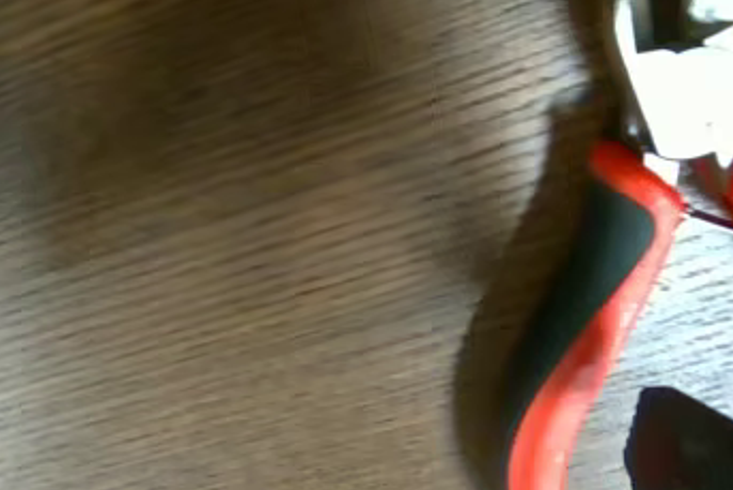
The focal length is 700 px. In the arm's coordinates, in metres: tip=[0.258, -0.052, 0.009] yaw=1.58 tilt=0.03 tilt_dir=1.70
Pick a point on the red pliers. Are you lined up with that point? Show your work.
Red pliers: pixel (695, 120)
Where the gripper would land: (284, 325)
Gap right in the picture ≈ 0.052 m
Gap up in the picture ≈ 0.040 m
Picture right, in the arm's axes = (cos(yaw), sin(yaw)) = (cos(1.58), sin(1.58)) = (-0.009, 1.000)
Picture up, in the arm's axes = (-sin(yaw), cos(yaw)) = (-1.000, -0.009)
Move = gap right · picture right + gap up · picture up = 0.052 · (-0.009, 1.000) + 0.040 · (-1.000, -0.009) = (-0.040, 0.052) m
Target = tip + move = (0.258, -0.052) + (-0.040, 0.052) = (0.218, 0.000) m
Length of the move = √((-0.040)² + 0.052²) = 0.066 m
Lined up (within 0.02 m)? 0.066 ≥ 0.02, so no
